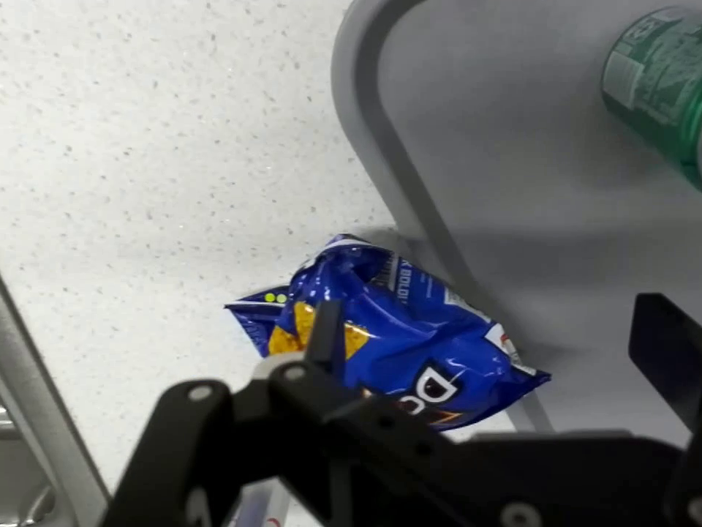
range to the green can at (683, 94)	167 mm.
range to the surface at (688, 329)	126 mm.
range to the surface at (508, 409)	339 mm.
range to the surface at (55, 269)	341 mm.
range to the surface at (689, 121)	162 mm.
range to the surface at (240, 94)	274 mm.
